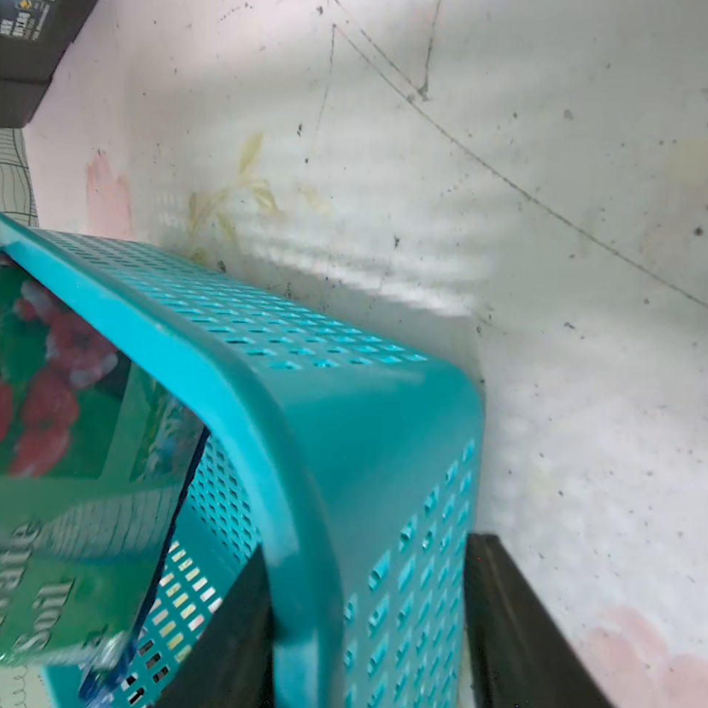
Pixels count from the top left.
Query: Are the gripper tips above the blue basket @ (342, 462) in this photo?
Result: No.
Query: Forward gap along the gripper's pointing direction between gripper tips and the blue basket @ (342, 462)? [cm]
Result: 0.7 cm.
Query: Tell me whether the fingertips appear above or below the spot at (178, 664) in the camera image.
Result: Above.
